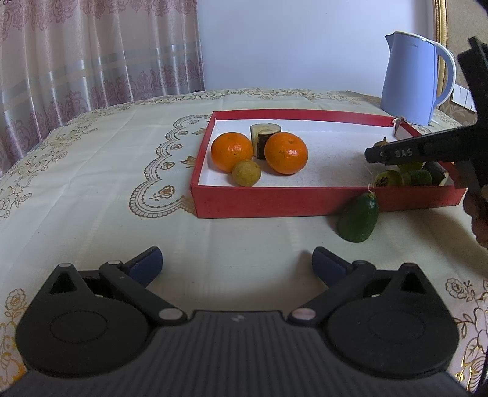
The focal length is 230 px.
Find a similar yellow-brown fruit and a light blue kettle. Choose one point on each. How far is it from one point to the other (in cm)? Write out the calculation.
Similar yellow-brown fruit: pixel (246, 173), depth ≈ 20.9 cm
Light blue kettle: pixel (411, 76), depth ≈ 37.0 cm
Gap in the image plane ≈ 48.5 cm
Depth gap = 37.0 − 20.9 = 16.1 cm
Total distance = √(gap in the image plane² + depth gap²) = √(48.5² + 16.1²) = 51.1 cm
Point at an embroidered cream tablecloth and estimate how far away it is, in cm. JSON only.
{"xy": [91, 183], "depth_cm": 24.5}
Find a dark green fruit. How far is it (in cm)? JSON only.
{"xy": [358, 221], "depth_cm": 15.4}
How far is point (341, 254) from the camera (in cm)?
15.5
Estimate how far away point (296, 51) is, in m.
0.964
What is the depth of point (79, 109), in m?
0.647
